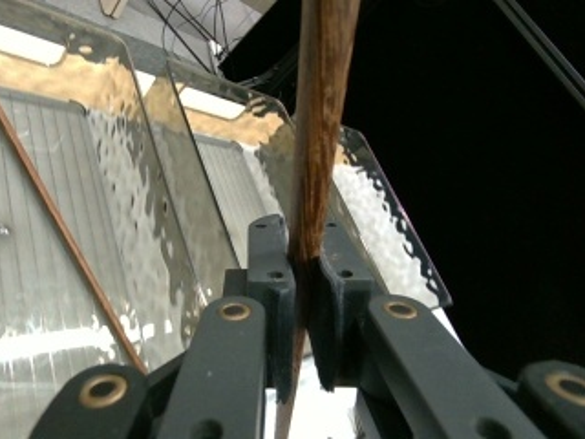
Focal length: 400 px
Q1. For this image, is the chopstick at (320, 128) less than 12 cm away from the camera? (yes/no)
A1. Yes.

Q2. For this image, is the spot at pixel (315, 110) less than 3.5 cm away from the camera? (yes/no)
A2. No.

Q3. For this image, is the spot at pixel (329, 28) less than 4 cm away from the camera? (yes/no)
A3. No.

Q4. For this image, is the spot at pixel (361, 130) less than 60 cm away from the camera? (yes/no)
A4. No.

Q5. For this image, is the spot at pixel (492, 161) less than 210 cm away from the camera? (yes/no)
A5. Yes.

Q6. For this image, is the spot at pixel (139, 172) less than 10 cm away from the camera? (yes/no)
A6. No.

